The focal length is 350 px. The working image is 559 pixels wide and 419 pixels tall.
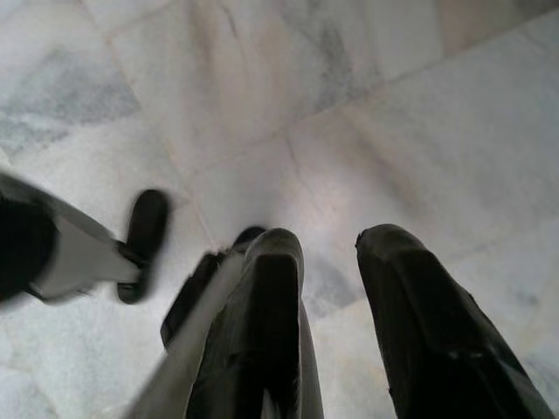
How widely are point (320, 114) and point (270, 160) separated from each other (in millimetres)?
120

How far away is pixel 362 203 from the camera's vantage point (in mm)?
632

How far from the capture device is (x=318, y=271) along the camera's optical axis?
0.632 meters

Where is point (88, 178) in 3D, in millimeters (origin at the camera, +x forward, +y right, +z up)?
(618, -336, 48)

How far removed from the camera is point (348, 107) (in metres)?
0.622

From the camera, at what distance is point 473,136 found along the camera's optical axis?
637 millimetres

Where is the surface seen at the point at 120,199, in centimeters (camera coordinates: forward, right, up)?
(62.1, -28.0, 1.1)

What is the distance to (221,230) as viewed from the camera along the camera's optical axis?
0.625 metres

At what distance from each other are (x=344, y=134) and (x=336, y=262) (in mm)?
228

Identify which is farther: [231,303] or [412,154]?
[412,154]

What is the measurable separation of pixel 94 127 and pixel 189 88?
0.591 ft

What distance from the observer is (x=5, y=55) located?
0.603 metres

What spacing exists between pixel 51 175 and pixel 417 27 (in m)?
0.698

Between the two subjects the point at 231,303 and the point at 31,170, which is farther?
the point at 31,170

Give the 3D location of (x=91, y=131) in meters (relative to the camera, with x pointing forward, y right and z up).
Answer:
(0.614, -0.329, 0.130)

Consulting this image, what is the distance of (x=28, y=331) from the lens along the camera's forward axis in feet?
2.097

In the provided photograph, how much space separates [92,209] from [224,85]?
0.319 meters

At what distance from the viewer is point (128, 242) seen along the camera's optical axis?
0.605 m

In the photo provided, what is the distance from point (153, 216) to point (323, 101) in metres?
0.358

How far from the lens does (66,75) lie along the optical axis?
1.991ft

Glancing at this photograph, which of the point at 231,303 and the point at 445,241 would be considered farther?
the point at 445,241
